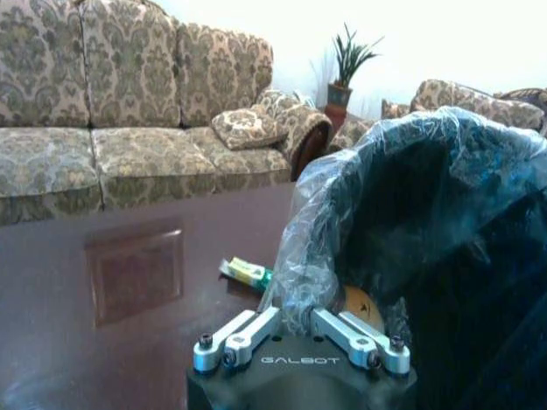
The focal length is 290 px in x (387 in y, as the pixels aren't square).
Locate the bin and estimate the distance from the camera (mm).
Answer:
(413, 198), 271 mm

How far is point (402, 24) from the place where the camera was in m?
2.888

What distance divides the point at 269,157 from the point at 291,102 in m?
0.436

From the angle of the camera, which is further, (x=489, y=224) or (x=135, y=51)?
(x=135, y=51)

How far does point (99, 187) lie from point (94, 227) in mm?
453

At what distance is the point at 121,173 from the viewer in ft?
4.432

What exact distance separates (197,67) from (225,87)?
0.738 ft

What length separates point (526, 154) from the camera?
223 mm

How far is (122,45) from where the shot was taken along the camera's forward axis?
1.747 meters

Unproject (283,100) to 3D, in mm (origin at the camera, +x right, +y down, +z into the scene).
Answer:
(73, -595, 2156)

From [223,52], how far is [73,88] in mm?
960

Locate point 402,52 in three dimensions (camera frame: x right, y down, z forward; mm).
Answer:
(1315, -1174, 2894)

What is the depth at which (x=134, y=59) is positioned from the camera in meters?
1.793

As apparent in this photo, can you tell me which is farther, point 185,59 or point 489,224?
point 185,59

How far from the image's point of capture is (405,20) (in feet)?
9.365

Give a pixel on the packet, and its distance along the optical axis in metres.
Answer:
[243,273], 0.825 metres

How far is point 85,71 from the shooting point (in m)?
1.672

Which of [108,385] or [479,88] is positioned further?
[479,88]

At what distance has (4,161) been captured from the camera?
122.5 cm
